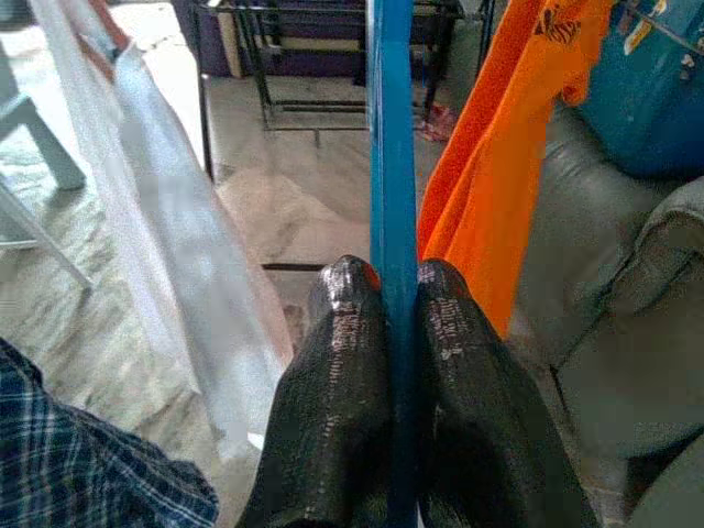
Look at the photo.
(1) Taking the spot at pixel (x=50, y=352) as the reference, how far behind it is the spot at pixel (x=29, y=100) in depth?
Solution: approx. 19.5 cm
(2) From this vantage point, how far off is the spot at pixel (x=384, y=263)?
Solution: approx. 8.6 cm
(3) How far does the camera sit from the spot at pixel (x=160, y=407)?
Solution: approx. 84.1 cm
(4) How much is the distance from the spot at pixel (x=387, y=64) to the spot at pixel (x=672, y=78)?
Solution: approx. 59.3 cm
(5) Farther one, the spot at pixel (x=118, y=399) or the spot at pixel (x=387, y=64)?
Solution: the spot at pixel (x=118, y=399)
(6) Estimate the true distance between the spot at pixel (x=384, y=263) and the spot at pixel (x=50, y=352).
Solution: approx. 107.6 cm
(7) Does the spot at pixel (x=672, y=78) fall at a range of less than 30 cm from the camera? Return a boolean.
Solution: false
